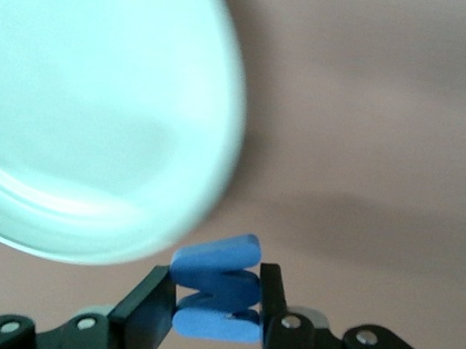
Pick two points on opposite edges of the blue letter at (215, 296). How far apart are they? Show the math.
Real size ~ 3.3 cm
Opposite edges: (214, 241), (217, 339)
Size in the image = sqrt((217 - 214)**2 + (339 - 241)**2) = 98 px
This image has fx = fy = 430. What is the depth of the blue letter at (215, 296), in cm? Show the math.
Distance = focal length * real size / size in the image = 430 * 3.3 / 98 = 14.5 cm
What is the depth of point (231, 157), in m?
0.215
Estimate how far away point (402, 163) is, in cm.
19.9
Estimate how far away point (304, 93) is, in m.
0.195
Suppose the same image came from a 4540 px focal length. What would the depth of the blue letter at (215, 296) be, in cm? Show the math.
Distance = focal length * real size / size in the image = 4540 * 3.3 / 98 = 152.9 cm
